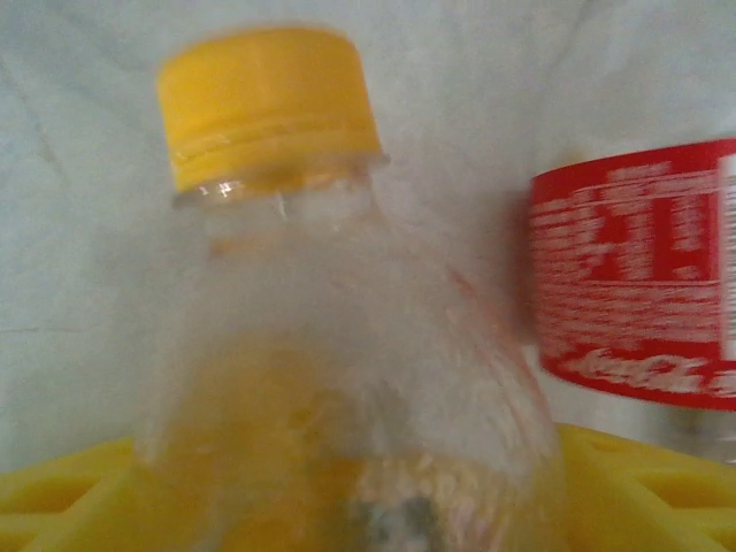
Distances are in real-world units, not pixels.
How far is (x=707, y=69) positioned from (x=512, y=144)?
0.284 ft

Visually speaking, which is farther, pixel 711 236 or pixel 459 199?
pixel 459 199

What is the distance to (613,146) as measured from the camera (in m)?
0.136

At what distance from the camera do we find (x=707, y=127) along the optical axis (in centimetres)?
15.1

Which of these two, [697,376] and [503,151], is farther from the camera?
[503,151]

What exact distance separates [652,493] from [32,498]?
9.1 centimetres

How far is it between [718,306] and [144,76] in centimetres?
11.2

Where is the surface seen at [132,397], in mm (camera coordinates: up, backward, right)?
(-24, -90, -46)

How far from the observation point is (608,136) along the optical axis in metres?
0.135

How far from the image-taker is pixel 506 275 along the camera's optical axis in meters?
0.123

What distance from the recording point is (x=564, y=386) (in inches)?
5.19

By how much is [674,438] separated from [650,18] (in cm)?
13.5

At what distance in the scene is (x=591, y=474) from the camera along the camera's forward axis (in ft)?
0.238

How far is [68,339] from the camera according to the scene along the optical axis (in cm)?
8.6

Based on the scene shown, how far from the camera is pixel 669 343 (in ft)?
0.253

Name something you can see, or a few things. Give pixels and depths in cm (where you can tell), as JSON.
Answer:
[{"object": "yellow cap", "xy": [267, 104], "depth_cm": 6.8}, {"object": "clear shoulder", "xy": [334, 368]}, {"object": "red-labelled bottle", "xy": [638, 270], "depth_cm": 7.9}]

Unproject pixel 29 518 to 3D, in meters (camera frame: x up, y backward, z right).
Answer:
(-0.031, -0.058, -0.043)
